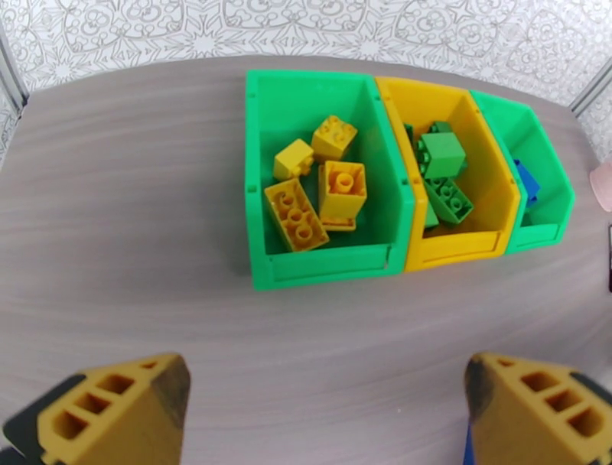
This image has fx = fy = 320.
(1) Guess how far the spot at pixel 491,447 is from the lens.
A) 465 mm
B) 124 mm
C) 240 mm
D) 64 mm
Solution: D)
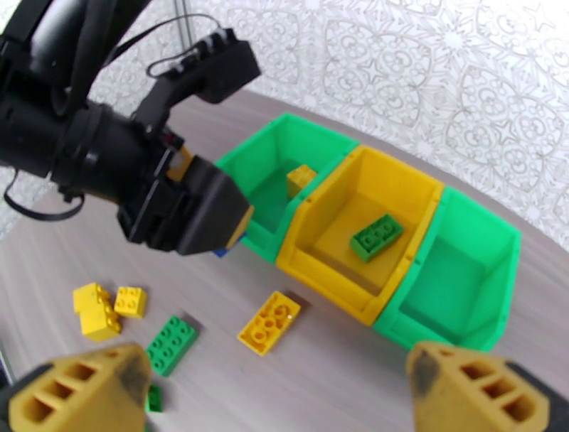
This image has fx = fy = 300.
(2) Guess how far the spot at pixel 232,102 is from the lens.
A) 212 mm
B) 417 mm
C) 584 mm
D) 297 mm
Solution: C)
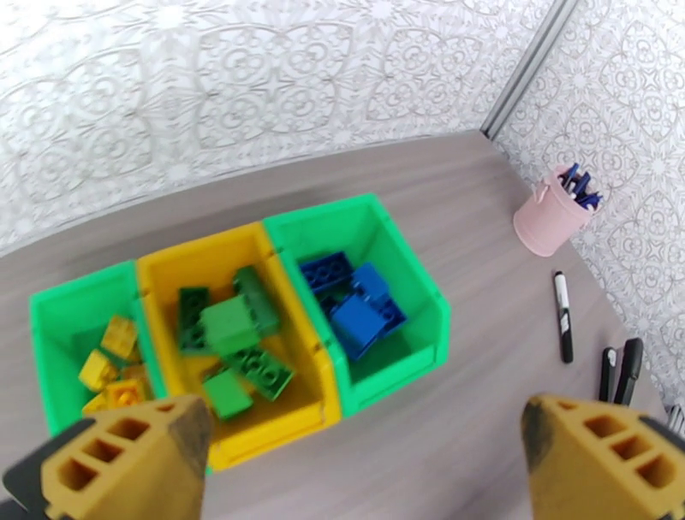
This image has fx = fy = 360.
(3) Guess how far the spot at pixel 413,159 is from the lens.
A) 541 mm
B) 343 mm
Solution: A)
